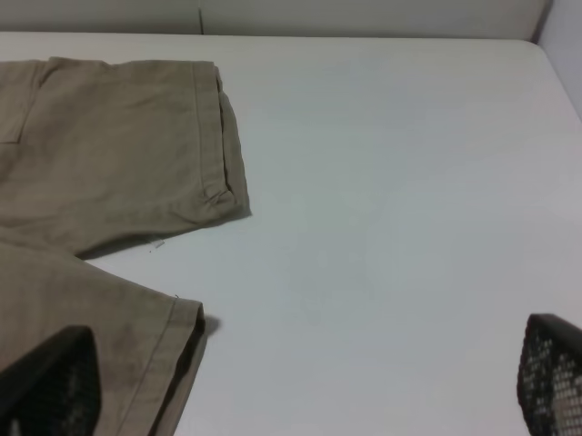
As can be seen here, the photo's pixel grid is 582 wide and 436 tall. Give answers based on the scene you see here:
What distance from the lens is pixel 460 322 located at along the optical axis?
424 mm

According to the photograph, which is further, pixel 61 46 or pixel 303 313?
pixel 61 46

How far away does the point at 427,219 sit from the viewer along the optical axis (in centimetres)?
49.4

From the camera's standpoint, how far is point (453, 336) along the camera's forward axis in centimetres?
41.6

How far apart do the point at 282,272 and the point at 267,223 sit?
0.177 ft

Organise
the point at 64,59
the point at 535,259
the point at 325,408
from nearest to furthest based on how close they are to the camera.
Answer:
the point at 325,408
the point at 535,259
the point at 64,59

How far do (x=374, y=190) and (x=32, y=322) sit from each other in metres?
0.308

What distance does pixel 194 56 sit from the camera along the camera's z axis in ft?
2.123

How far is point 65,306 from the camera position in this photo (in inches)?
15.51

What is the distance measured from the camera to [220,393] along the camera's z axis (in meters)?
0.379

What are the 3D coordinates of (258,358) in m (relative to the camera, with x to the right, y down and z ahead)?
(-0.027, 0.106, 0.399)

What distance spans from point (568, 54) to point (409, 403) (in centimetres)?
46.4

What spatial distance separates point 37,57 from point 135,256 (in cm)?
32.7

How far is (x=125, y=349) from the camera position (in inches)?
14.89

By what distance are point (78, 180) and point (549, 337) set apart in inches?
18.03

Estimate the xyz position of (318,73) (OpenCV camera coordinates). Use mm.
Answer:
(28, -166, 637)

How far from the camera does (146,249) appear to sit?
17.66 inches

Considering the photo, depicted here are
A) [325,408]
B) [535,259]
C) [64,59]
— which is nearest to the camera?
[325,408]

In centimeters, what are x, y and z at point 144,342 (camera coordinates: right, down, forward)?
(-10.5, 9.0, 38.1)

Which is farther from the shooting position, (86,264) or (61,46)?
(61,46)

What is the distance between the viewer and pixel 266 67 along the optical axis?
640mm

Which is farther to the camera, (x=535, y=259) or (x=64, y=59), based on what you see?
(x=64, y=59)

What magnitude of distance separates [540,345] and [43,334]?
0.360 m
